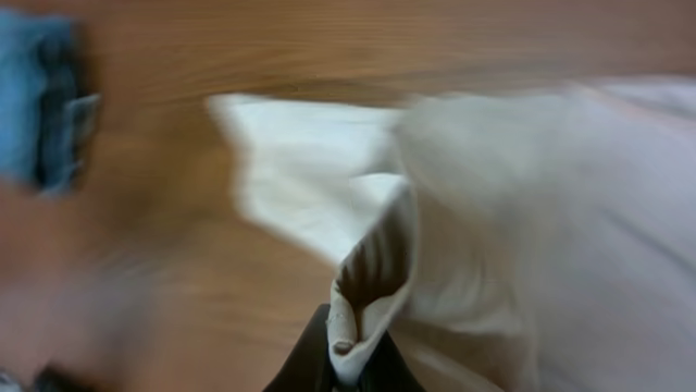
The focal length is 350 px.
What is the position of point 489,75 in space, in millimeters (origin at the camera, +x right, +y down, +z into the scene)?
(125, -102, 302)

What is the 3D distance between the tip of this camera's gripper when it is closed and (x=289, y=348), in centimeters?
31.6

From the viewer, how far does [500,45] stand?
29.9 centimetres

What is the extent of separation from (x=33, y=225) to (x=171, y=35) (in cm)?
39.8

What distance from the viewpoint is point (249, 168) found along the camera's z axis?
399 millimetres

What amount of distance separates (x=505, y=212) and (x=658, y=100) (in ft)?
0.44

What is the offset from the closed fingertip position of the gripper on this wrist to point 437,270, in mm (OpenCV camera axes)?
(78, 29, 201)

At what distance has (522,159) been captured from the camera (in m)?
0.29

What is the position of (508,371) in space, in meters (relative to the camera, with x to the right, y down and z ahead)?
(0.133, 0.144, 0.285)

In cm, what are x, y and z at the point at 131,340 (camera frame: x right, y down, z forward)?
(-29.0, 19.8, 47.5)

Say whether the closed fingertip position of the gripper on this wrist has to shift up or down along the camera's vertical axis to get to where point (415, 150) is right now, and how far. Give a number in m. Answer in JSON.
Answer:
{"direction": "up", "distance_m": 0.075}

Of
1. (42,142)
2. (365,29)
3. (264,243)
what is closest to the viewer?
(365,29)

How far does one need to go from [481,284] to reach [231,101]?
0.33 m

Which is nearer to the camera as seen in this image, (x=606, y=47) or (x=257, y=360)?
(x=606, y=47)

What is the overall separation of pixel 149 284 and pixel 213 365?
139 millimetres

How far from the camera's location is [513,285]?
0.29 m

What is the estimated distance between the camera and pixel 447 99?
0.32 meters

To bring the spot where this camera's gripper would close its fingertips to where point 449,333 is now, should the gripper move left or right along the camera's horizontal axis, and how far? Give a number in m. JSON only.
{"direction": "right", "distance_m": 0.088}

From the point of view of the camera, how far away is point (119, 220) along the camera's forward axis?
19.12 inches

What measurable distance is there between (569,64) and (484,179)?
0.363ft

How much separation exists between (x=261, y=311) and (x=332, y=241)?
120 mm

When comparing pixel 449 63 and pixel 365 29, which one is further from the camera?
pixel 365 29

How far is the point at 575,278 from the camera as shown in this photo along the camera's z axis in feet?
0.89

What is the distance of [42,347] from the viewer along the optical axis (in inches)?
21.84

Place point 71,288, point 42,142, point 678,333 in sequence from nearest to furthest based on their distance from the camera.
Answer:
1. point 678,333
2. point 42,142
3. point 71,288

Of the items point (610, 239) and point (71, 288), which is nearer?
point (610, 239)

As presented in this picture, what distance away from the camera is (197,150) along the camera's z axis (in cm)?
43.1
